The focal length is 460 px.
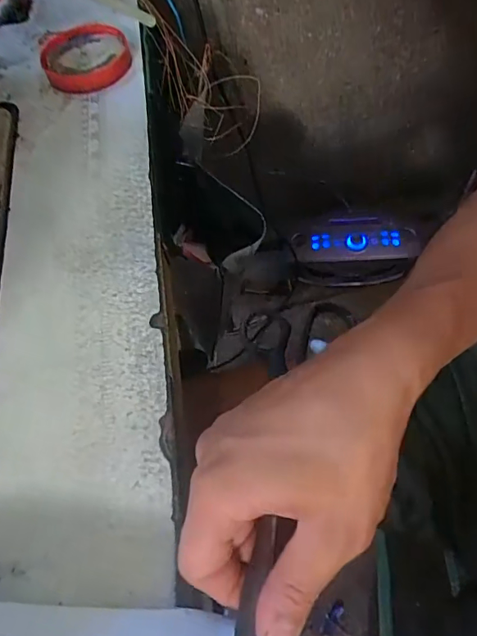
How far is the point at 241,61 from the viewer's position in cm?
83.3

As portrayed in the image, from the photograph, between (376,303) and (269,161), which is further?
(376,303)

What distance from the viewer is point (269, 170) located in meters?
1.02

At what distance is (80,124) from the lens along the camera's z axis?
43.1 cm

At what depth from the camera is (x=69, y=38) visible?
1.578 ft

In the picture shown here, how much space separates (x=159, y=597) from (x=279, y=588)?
0.243 feet

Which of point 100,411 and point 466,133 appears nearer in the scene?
point 100,411

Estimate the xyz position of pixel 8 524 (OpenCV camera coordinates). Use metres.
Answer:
(-0.129, 0.116, 0.259)

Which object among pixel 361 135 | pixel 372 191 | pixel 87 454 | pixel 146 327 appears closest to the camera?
pixel 87 454

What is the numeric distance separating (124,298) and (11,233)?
0.380ft

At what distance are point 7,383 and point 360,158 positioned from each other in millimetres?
904

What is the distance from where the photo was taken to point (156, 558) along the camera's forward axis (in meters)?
0.24

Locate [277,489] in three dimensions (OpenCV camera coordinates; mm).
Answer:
(16, 69, 184)

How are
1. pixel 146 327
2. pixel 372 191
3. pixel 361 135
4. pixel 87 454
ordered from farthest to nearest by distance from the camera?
pixel 372 191 > pixel 361 135 > pixel 146 327 > pixel 87 454

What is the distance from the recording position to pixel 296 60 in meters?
0.85

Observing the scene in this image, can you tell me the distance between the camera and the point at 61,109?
44.7 cm

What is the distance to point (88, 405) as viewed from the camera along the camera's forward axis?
0.29 metres

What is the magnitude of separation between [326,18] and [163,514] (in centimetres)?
83.2

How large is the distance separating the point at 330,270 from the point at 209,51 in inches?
24.30

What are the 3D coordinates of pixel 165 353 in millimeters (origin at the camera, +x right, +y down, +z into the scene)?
(-48, 24, 305)

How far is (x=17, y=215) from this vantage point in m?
0.37

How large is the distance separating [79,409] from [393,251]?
2.970 ft

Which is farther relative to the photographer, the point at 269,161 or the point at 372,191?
the point at 372,191
